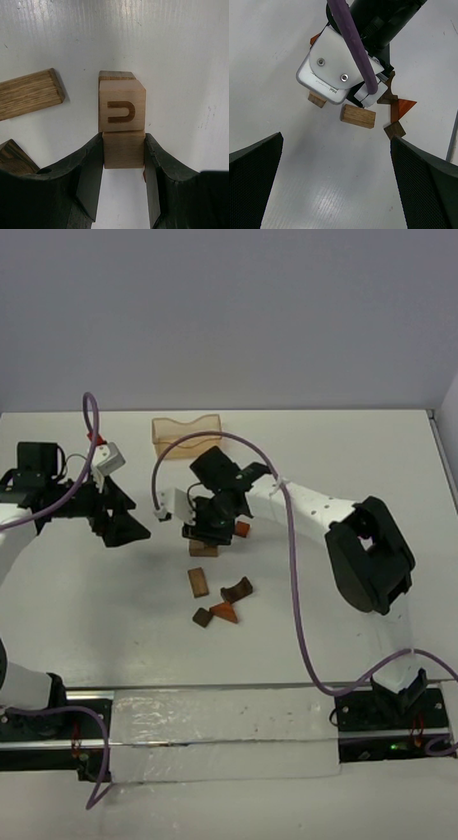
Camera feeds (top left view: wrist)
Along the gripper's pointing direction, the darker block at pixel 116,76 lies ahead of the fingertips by 3.9 cm.
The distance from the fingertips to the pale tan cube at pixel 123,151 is 1.9 cm.
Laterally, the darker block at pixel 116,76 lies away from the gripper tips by 0.7 cm left.
